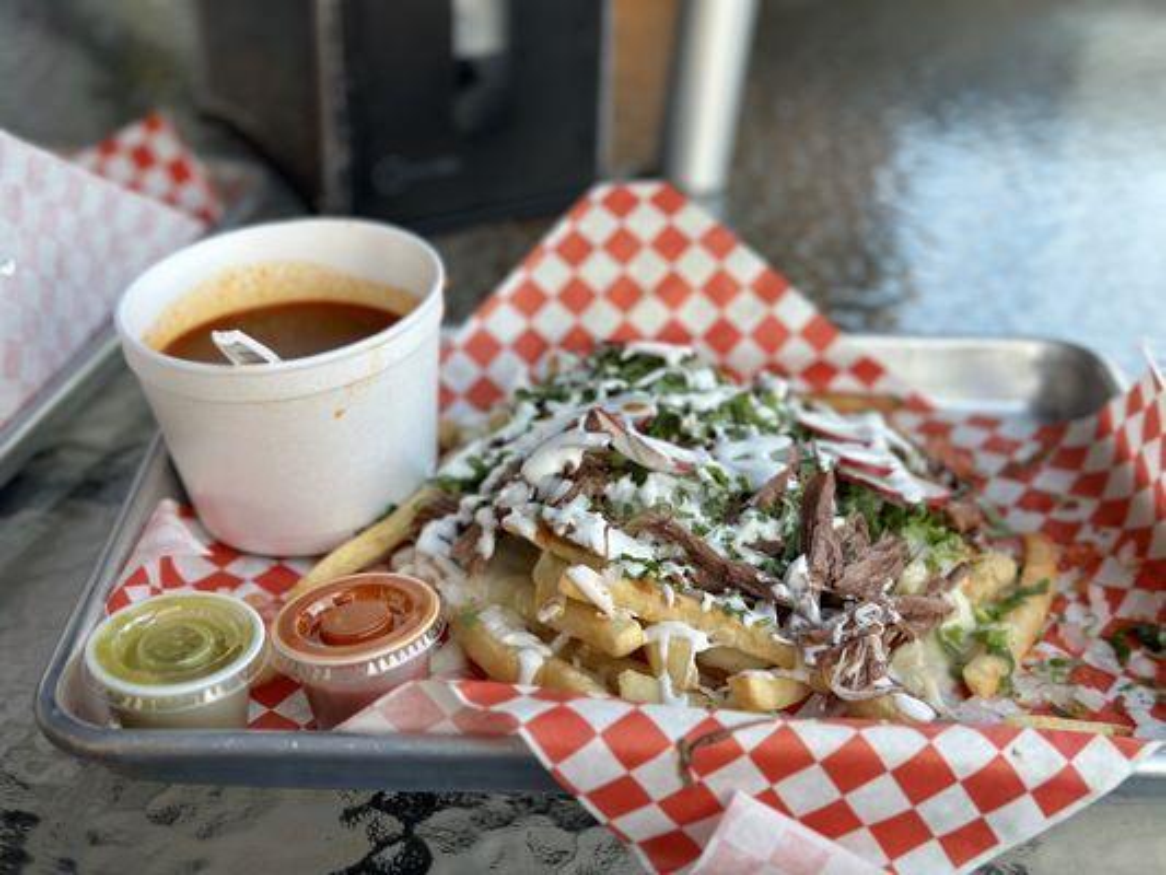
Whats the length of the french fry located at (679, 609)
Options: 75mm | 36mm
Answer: 75mm
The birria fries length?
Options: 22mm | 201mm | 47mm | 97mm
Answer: 201mm
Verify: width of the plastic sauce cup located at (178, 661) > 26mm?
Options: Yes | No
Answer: Yes
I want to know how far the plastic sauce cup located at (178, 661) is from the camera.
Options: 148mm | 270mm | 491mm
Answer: 491mm
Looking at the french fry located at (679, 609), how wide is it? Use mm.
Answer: 9mm
